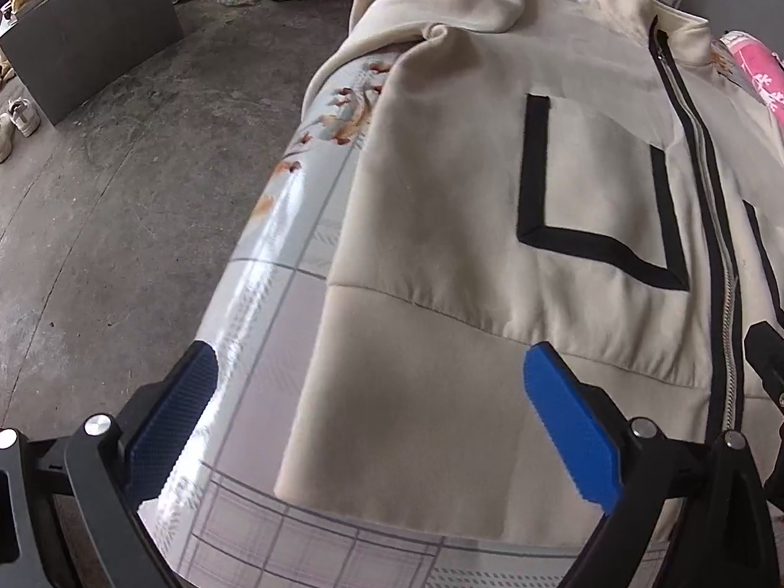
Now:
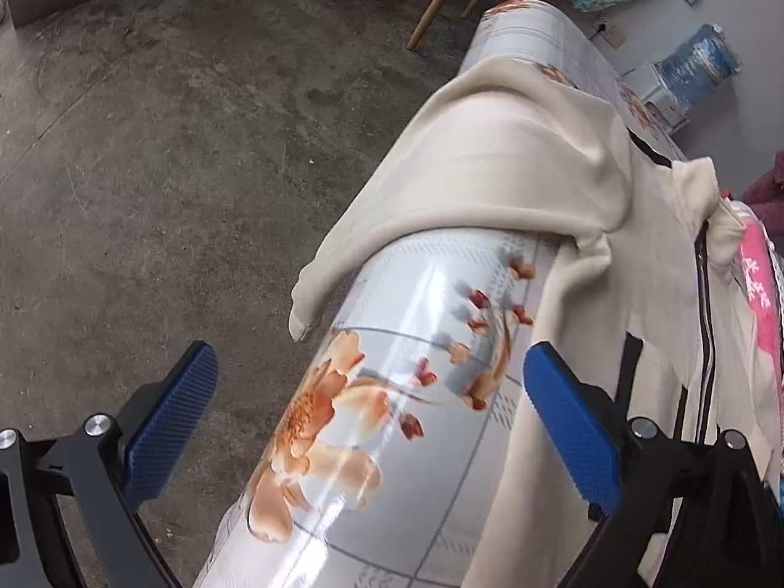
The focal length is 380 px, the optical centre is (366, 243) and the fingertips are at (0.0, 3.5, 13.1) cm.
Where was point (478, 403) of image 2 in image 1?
[342, 140]
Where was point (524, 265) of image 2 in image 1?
[384, 66]
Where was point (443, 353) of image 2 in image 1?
[317, 125]
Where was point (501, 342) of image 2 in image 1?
[361, 106]
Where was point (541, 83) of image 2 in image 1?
out of view
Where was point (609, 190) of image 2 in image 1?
[480, 10]
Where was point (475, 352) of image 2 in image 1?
[339, 116]
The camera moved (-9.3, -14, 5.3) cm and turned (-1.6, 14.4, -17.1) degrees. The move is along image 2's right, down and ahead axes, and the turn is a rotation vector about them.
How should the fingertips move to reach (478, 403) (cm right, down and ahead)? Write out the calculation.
Same point in image 1: (342, 140)
Lens distortion: noticeable, but triangulation still works here
Without the rotation = (342, 140) rotated by (1.6, -14.4, 17.1) degrees = (279, 107)
Shift in y = 107 − 403 = -296 px
Pixels from centre = 107 − 243 = -136 px
Depth = (focal length × move down − pixels from centre × move ahead) ÷ shift = (380 × (-14) − (-136) × 5.3) ÷ (-296) = (-5320 − (-720.8)) ÷ (-296) = -4599.2 ÷ (-296) = 15.5 cm
Right of the camera ≈ 5.1 cm
Down from the camera ≈ 7.2 cm
From the fingertips = (right, down, depth) − fingertips = (5.1, 7.2, 15.5) − (0.0, 3.5, 13.1) = (5.1, 3.7, 2.4) cm
Is that point where the fingertips would close? no
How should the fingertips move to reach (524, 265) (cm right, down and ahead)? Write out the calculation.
Same point in image 1: (384, 66)
Lens distortion: too large to triangulate
Depth ≈ 18.6 cm
Right of the camera ≈ 8.3 cm
Down from the camera ≈ 1.1 cm
From the fingertips = (right, down, depth) − fingertips = (8.3, 1.1, 18.6) − (0.0, 3.5, 13.1) = (8.3, -2.4, 5.5) cm
Is that point where the fingertips would close? no
